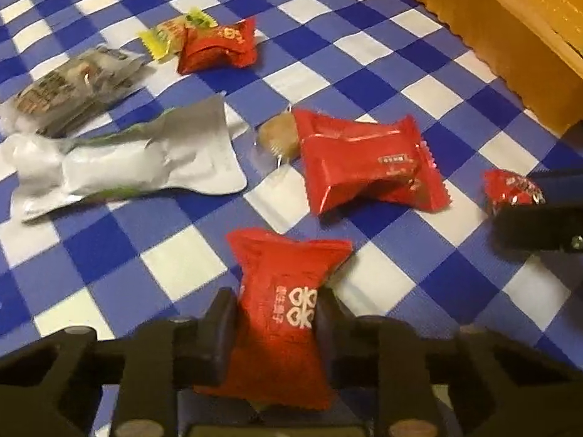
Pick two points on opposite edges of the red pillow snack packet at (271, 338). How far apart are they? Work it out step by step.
Real size ≈ 5.8 cm
Opposite edges: (262, 404), (286, 237)
Size in pixels = √((286 − 262)² + (404 − 237)²) = 169 px
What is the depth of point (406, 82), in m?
0.261
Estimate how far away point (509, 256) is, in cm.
19.2
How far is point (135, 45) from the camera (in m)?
0.281
